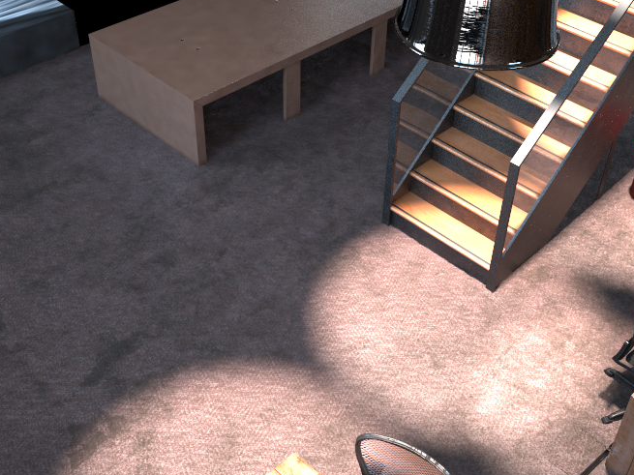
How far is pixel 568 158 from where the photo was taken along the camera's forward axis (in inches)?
265

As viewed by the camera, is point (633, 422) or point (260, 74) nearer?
point (633, 422)

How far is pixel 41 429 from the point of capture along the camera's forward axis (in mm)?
5895

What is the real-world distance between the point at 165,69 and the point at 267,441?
379 centimetres

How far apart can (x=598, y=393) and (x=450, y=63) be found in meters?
4.66

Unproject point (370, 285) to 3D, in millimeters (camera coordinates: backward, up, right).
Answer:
(-6941, -388, 430)

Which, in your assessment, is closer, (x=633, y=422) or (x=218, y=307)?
(x=633, y=422)

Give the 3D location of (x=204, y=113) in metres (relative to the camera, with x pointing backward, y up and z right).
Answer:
(-8.75, 1.27, -1.15)

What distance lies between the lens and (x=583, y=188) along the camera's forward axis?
7949 millimetres

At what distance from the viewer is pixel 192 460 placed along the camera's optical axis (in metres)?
5.72

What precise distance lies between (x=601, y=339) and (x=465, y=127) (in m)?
2.12

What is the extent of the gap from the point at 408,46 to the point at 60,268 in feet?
17.8

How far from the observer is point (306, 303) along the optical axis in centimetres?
679

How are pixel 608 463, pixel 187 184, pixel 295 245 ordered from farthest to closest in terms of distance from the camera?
pixel 187 184
pixel 295 245
pixel 608 463

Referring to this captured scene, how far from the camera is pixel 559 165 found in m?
6.72

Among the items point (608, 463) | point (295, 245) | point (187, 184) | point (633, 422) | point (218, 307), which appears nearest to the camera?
point (633, 422)

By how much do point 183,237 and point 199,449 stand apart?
83.2 inches

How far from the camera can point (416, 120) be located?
7031 mm

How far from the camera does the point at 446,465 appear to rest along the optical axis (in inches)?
225

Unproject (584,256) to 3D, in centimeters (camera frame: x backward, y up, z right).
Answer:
(-724, -17, 227)

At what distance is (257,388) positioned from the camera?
20.2 feet

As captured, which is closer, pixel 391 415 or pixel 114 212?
pixel 391 415

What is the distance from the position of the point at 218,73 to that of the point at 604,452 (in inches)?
183
